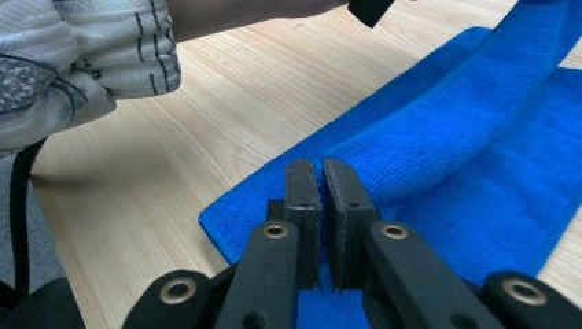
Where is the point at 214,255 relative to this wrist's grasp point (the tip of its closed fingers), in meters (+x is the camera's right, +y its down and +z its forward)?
(-0.055, 0.049, 0.069)

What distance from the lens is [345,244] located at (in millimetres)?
76

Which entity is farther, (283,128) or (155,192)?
(283,128)

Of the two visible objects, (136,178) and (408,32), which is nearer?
(136,178)

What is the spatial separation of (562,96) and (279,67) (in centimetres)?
23.4

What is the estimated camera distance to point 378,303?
0.065m

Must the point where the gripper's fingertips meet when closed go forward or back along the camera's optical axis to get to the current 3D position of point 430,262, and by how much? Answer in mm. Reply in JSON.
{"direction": "back", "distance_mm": 54}

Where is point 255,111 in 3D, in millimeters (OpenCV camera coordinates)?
(-30, -46, 261)

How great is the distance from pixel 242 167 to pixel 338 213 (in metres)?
0.154

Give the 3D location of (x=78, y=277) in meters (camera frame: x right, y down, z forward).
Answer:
(-0.130, 0.070, 0.182)

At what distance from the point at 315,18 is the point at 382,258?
35.3cm

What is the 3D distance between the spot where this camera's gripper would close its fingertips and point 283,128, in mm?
138

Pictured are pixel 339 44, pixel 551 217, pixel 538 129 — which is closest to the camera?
pixel 551 217

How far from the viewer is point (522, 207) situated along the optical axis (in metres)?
0.173

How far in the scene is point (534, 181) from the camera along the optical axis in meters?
0.181

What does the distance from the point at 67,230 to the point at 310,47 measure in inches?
10.60

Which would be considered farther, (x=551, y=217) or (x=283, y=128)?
(x=283, y=128)

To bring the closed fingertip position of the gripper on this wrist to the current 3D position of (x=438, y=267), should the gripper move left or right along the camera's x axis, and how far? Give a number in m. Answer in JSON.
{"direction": "right", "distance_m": 0.019}

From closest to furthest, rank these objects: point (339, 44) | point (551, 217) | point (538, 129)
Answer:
point (551, 217), point (538, 129), point (339, 44)

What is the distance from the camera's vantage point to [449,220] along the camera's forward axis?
0.568 feet

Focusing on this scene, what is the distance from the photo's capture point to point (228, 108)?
10.48 inches

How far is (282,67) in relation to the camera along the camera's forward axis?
0.298 meters

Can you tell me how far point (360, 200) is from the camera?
0.260 feet

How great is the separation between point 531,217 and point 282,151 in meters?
0.162

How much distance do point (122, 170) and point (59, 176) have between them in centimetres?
5.3

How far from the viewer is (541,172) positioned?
18.4 cm

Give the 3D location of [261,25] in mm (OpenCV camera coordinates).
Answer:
(-35, -167, 357)
